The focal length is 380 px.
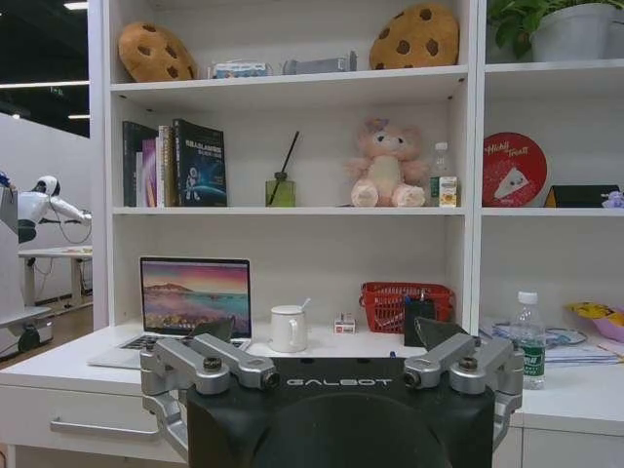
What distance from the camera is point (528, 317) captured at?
0.721 meters

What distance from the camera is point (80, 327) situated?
3762 mm

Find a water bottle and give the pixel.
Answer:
(526,336)

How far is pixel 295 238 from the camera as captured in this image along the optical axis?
125.5cm

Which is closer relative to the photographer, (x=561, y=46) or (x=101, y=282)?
(x=561, y=46)

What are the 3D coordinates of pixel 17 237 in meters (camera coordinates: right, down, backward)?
(-2.290, 0.005, -2.977)

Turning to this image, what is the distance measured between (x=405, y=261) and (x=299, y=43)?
30.57 inches

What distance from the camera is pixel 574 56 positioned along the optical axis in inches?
36.18

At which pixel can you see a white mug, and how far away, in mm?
(288, 329), 894 mm

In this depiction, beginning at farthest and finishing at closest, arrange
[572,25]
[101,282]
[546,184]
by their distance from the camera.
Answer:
[101,282] → [546,184] → [572,25]

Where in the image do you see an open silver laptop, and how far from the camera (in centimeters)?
(196,295), 97.5 centimeters

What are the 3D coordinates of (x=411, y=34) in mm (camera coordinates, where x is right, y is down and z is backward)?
(288, -558, -1045)

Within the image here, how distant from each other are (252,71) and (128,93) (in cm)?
36.8

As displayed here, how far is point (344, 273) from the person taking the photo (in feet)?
4.052

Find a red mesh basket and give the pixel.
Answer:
[384,308]

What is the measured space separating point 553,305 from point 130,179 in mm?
1334

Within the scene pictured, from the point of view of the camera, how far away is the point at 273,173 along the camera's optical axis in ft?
4.120

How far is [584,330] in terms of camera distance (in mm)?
1096

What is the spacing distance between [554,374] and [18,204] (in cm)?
375.4

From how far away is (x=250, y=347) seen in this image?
934mm
